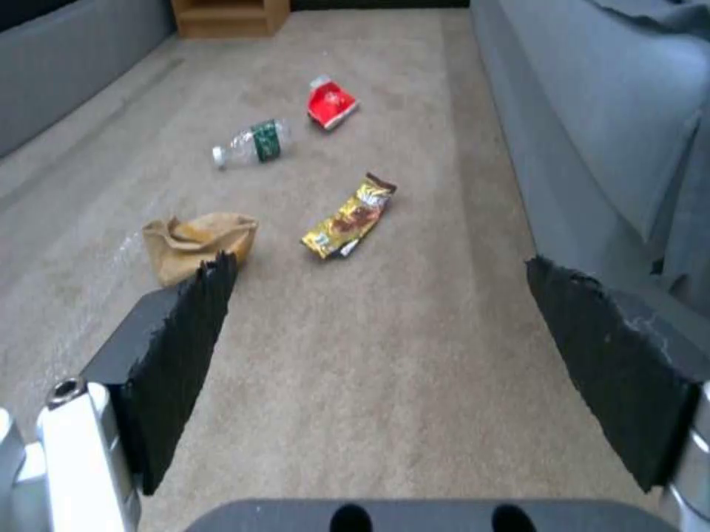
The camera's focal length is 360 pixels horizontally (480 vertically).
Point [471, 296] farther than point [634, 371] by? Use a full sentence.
Depth-wise, point [471, 296] exceeds point [634, 371] by 19.0in.
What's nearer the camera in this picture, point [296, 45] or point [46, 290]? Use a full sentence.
Comparing point [296, 45] and point [46, 290], the smaller distance from the camera belongs to point [46, 290].
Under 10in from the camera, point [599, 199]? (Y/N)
N
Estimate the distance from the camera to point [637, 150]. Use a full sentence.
Looking through the camera, point [637, 150] is about 12.7in away.
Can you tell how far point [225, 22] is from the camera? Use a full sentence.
The distance from the camera to point [225, 22] is 57.6in.
